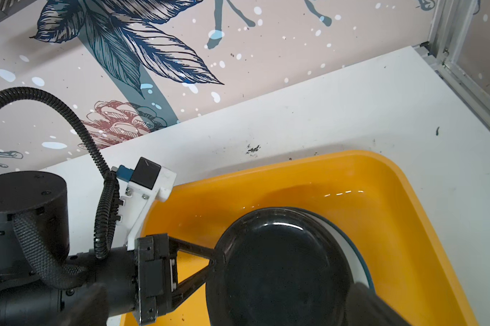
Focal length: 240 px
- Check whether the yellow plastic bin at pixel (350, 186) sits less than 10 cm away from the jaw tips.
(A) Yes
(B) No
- (B) No
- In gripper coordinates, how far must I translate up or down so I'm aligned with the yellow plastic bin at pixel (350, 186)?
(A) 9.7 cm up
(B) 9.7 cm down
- (B) 9.7 cm down
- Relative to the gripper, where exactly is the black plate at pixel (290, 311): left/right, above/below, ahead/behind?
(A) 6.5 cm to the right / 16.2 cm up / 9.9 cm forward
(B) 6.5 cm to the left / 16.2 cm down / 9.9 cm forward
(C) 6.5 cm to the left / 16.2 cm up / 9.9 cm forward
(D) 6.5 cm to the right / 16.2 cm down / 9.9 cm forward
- (D) 6.5 cm to the right / 16.2 cm down / 9.9 cm forward
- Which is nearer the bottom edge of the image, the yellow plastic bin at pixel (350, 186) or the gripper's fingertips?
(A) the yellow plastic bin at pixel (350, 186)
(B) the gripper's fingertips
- (B) the gripper's fingertips
